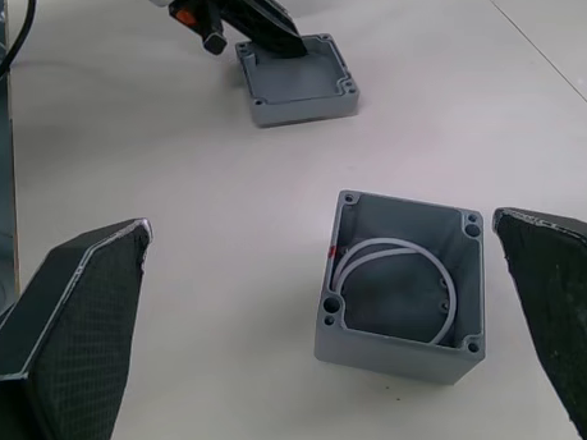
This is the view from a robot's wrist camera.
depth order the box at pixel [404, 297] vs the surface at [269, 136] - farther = The surface at [269, 136]
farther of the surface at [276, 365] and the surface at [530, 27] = The surface at [530, 27]
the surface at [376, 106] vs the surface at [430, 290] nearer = The surface at [430, 290]
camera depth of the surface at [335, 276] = 0.243 metres
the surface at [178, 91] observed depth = 0.352 metres
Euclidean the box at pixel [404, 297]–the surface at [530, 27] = 0.287 metres
